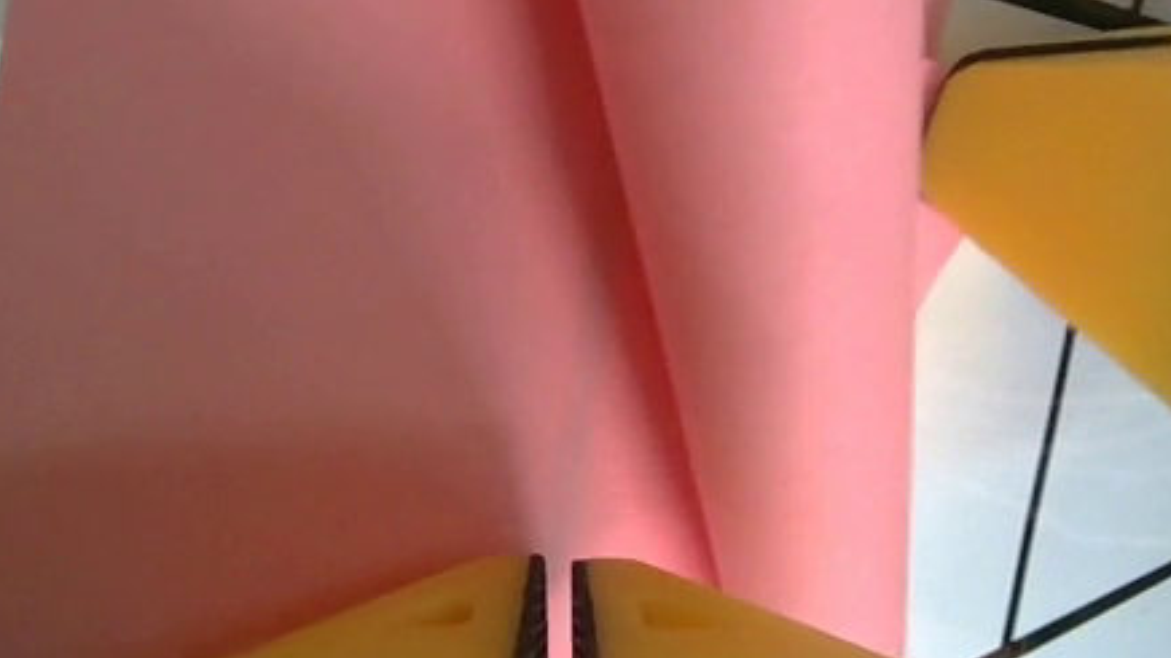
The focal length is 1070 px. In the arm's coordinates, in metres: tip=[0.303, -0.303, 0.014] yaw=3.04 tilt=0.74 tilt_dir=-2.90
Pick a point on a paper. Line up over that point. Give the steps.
Paper: pixel (363, 106)
Going straight down, the gripper lands at: (522, 579)
Gap right in the image ≈ -0.015 m
Gap up in the image ≈ 0.045 m
Image right, in the arm's axes = (cos(yaw), sin(yaw)) = (cos(3.04), sin(3.04)) = (-0.995, 0.101)
Image up, in the arm's axes = (-sin(yaw), cos(yaw)) = (-0.101, -0.995)
Move = gap right * image right + gap up * image up = -0.015 * (-0.995, 0.101) + 0.045 * (-0.101, -0.995) = (0.010, -0.046) m
Goal = tip + move = (0.303, -0.303) + (0.010, -0.046) = (0.313, -0.349) m
Length of the move = sqrt(0.010^2 + (-0.046)^2) = 0.047 m
Lined up before the move (within 0.02 m)? 0.047 >= 0.02, so no
